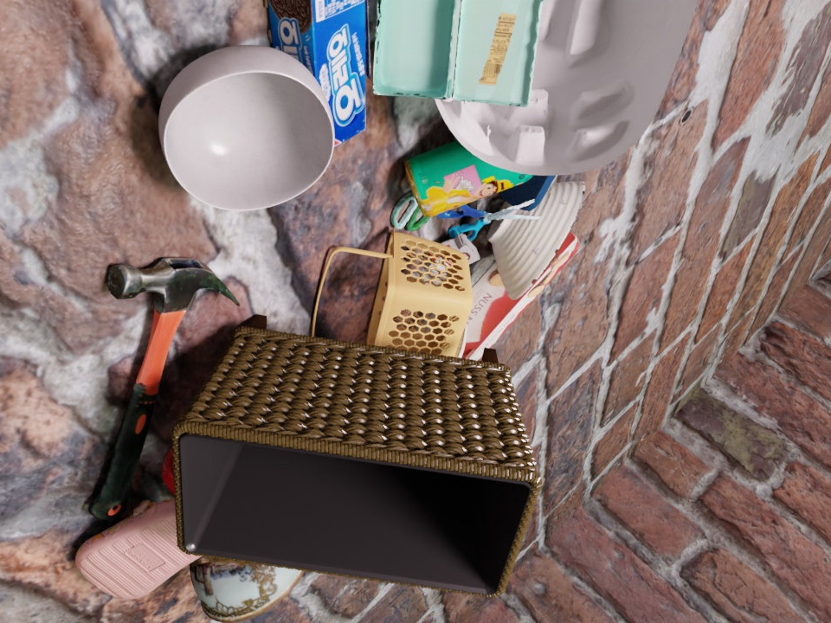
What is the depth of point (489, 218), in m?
0.953
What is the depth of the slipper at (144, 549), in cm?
88.3
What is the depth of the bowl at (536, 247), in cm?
103.5
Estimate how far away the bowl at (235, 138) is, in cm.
62.3
